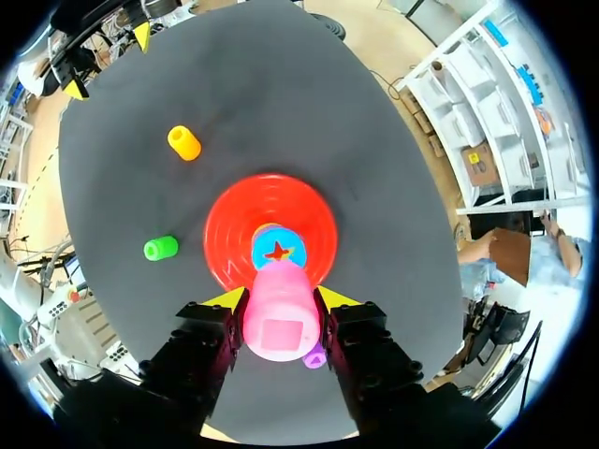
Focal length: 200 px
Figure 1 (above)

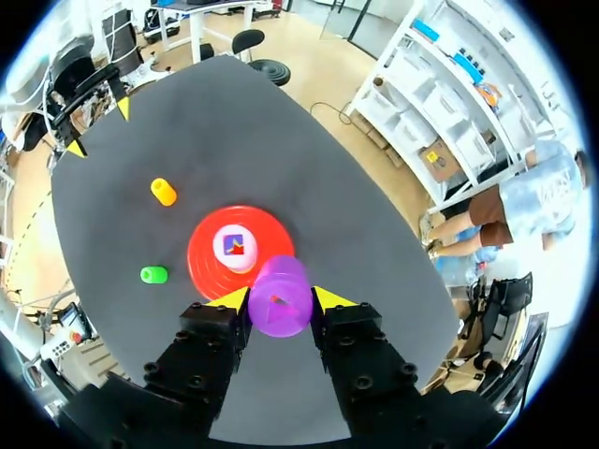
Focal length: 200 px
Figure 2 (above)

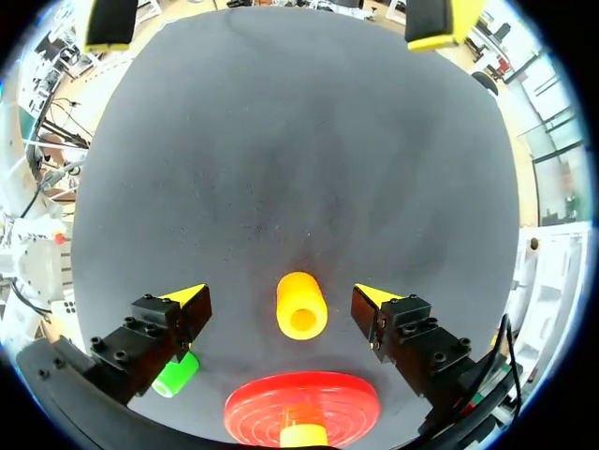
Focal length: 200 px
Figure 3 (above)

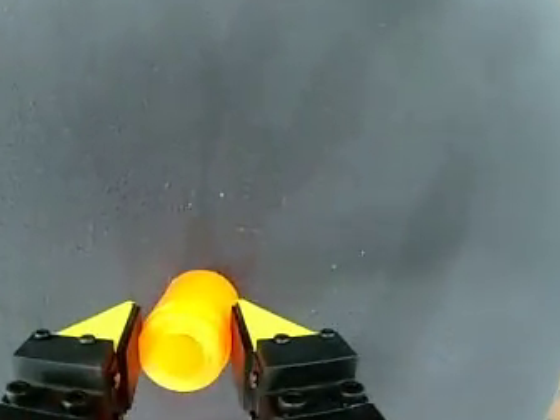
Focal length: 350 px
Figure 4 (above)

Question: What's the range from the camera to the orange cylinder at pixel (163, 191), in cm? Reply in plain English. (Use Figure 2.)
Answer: Depth: 26.4 cm.

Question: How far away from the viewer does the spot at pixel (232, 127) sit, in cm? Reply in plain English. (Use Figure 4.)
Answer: Maybe 15.0 cm.

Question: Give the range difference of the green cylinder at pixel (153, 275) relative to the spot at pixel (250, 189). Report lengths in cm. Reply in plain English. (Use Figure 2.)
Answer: Just about -11.3 cm.

